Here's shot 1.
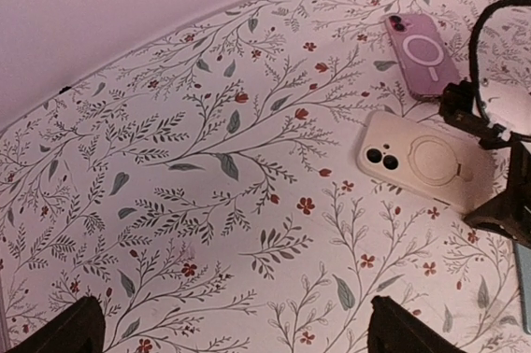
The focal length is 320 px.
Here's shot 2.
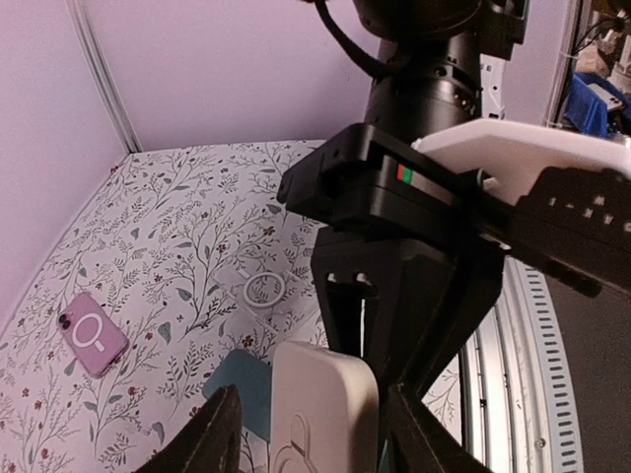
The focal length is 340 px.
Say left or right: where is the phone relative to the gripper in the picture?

left

